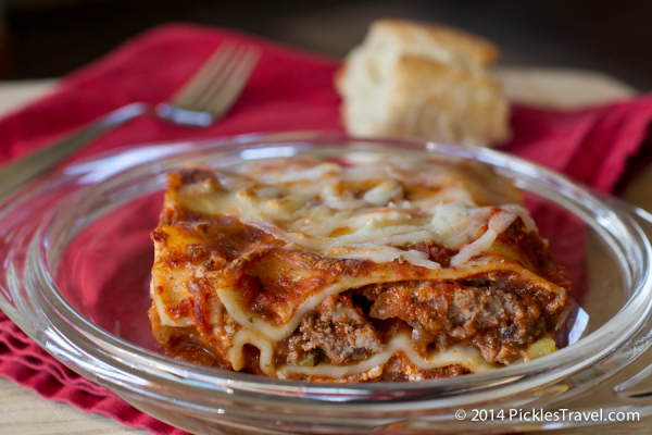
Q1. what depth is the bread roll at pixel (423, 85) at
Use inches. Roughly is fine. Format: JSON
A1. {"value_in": 15}

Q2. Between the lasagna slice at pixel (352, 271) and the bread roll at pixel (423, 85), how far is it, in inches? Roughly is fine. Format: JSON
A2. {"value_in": 7}

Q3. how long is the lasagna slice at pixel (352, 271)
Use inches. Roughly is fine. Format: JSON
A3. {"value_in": 4}

